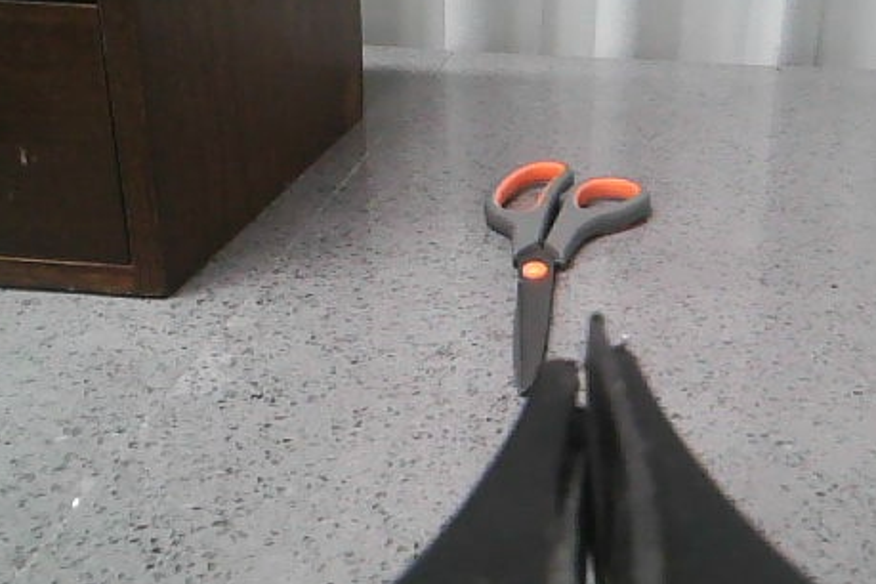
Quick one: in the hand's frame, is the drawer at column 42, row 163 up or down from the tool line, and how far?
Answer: down by 0.047 metres
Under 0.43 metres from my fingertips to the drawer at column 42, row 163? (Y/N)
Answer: Y
